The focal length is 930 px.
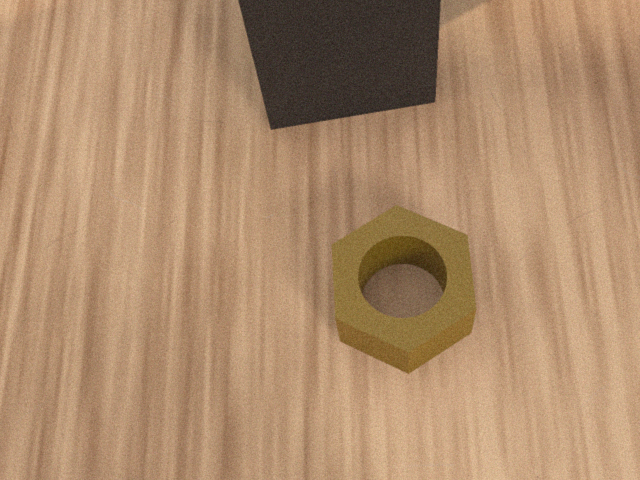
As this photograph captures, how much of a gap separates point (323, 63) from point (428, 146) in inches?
1.82

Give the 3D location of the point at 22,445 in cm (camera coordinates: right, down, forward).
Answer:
(-8.6, 5.9, 26.7)

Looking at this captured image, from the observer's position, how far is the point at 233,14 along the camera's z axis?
326 mm

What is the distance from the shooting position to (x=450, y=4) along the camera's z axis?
0.32 m

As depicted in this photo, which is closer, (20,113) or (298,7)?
(298,7)

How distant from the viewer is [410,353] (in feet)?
0.82

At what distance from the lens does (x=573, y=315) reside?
0.885 feet

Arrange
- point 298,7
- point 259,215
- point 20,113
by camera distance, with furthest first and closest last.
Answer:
point 20,113 > point 259,215 > point 298,7

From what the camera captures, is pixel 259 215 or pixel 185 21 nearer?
pixel 259 215

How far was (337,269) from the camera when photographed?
0.26 metres

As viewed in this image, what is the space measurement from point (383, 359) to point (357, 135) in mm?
77

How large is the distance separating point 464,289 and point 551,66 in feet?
0.31

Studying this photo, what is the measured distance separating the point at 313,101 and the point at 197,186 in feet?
0.15

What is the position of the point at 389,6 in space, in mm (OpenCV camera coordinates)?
(19, -64, 256)

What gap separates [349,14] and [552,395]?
121 mm

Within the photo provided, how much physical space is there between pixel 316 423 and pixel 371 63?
0.11 m

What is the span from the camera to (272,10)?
25.0 centimetres

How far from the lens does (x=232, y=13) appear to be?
32.6 cm

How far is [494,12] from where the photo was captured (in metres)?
0.32

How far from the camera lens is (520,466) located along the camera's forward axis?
253 millimetres

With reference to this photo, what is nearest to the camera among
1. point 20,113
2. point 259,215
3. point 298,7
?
point 298,7

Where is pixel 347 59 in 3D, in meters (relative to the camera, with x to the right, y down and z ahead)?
(0.008, -0.054, 0.275)
